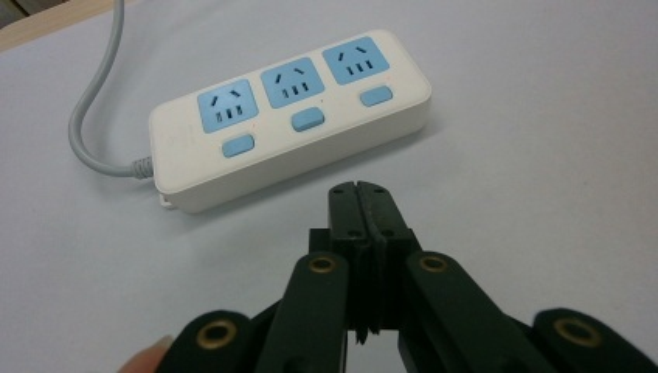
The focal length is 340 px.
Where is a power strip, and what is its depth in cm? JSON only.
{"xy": [280, 120], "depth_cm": 19.5}
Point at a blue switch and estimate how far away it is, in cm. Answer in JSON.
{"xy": [376, 97], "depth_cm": 19.5}
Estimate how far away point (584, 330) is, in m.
0.06
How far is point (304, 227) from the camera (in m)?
0.19
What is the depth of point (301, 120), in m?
0.19
